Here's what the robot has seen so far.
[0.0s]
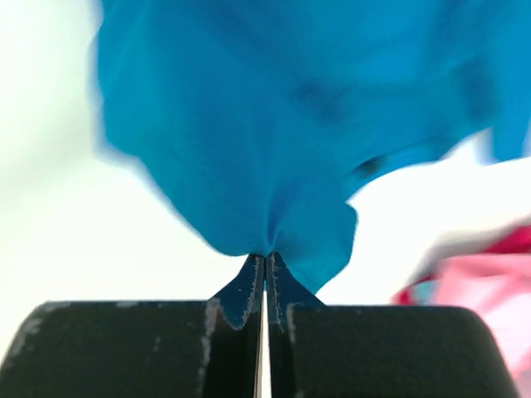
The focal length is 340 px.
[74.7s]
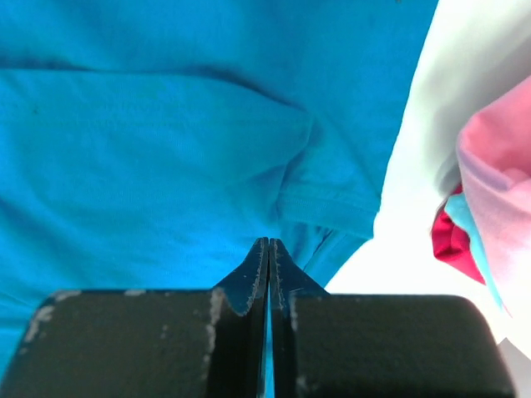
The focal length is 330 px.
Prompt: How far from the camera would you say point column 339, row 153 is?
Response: 15.1 cm

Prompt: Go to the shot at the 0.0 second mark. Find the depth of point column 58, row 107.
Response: 21.1 cm

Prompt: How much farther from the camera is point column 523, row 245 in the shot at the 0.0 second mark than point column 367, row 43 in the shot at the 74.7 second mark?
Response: 29.0 cm

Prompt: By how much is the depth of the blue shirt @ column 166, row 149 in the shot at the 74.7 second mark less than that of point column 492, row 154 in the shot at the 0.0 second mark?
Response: 22.7 cm

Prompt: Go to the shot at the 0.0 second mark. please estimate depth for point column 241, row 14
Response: 23.1 cm

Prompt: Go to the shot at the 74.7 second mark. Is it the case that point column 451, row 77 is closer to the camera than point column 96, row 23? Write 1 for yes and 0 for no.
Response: 0

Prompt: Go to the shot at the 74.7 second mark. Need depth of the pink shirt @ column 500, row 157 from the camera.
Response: 13.6 cm

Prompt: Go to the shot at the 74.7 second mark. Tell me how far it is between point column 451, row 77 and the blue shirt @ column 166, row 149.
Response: 13.8 cm

